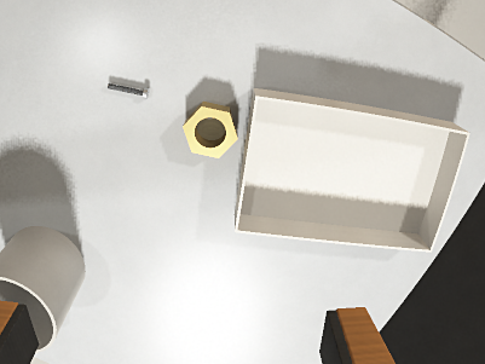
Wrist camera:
**Question:** Determine the left-right offset of the bolt at pixel <130, 90> from the fingertips. Measure in mm.
**Answer:** Left: 66 mm.

**Question:** Determine the left-right offset of the mug at pixel <37, 271> from the fingertips. Measure in mm.
**Answer:** Left: 147 mm.

**Question:** Determine the left-right offset of the tray at pixel <346, 172> from the fingertips. Measure in mm.
**Answer:** Right: 117 mm.

**Question:** Along the line the hand is pointing, how far ahead of the fingertips does the mug at pixel <37, 271> lie? Measure in mm.
**Answer:** 221 mm.

**Question:** How far away along the pointing direction is the tray at pixel <346, 172> from the gripper fingertips? Measure in mm.
**Answer:** 281 mm.

**Question:** How far does the hand need to go straight ahead to be even with the bolt at pixel <130, 90>? Measure in mm.
**Answer:** 282 mm.

**Question:** How far ahead, along the approach direction, is the nut at pixel <203, 143> from the gripper fingers? Measure in mm.
**Answer:** 274 mm.

